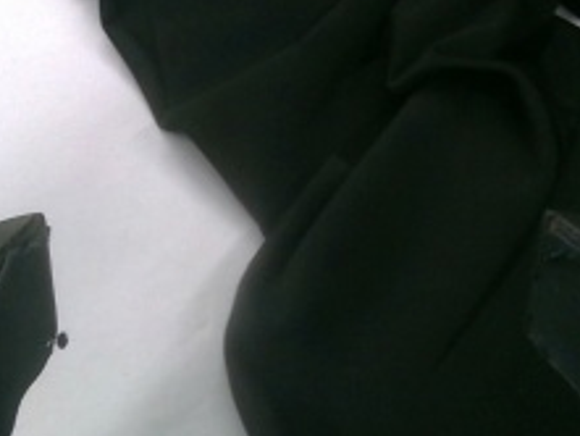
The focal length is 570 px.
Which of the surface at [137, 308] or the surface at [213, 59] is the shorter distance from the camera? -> the surface at [137, 308]
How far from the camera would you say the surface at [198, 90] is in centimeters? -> 19.2 cm
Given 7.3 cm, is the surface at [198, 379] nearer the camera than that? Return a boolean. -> false
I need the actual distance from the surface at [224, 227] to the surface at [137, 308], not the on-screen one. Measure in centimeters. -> 3.6 cm
